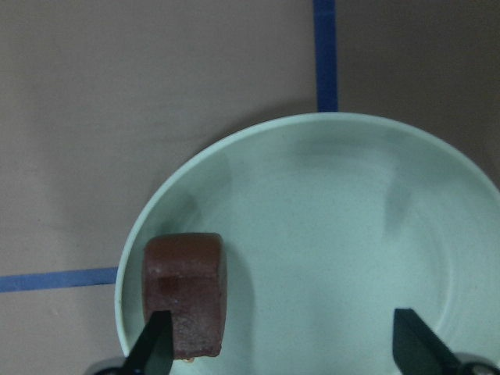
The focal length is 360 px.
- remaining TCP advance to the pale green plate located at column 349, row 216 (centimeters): 3
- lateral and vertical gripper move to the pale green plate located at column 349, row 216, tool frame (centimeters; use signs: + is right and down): 4, -4
